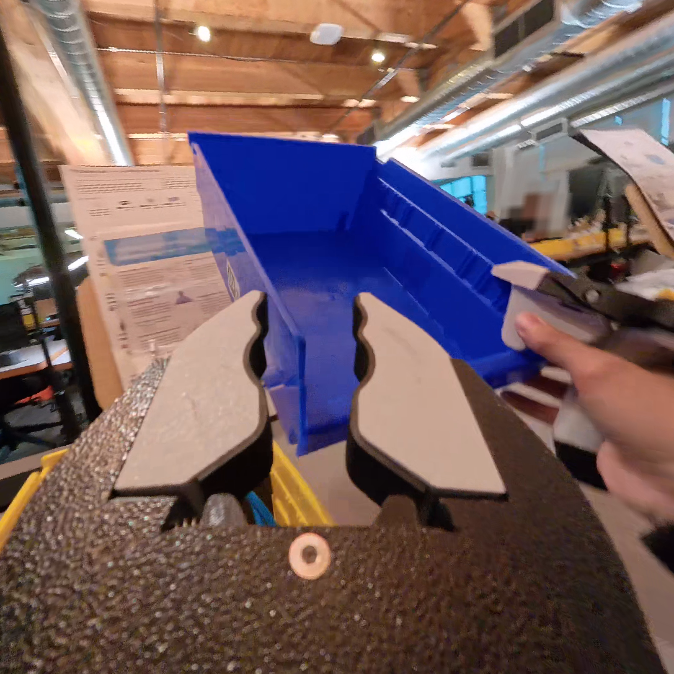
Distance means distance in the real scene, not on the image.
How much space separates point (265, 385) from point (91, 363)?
37.6 centimetres

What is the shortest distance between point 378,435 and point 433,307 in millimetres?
280

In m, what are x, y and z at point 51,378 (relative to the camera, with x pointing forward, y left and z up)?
(1.379, 1.244, -0.178)

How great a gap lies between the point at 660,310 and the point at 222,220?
25.6 centimetres

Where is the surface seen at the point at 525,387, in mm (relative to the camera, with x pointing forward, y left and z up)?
(292, -153, -40)

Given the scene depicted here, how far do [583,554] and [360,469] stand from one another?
38 mm

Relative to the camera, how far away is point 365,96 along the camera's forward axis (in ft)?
13.802

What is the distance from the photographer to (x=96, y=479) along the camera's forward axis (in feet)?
0.199

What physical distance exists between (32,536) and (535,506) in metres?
0.084

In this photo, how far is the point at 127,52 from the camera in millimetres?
3310

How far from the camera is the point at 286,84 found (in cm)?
415.0

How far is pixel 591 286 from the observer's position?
200 millimetres

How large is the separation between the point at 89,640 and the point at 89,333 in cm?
52.1

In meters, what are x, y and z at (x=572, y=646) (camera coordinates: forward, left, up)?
(0.045, -0.028, -0.037)

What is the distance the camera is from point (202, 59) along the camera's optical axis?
12.028 feet

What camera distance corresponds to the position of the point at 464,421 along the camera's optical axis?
0.254 ft

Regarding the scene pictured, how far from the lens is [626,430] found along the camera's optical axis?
0.592 feet

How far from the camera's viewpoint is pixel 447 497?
6.4cm
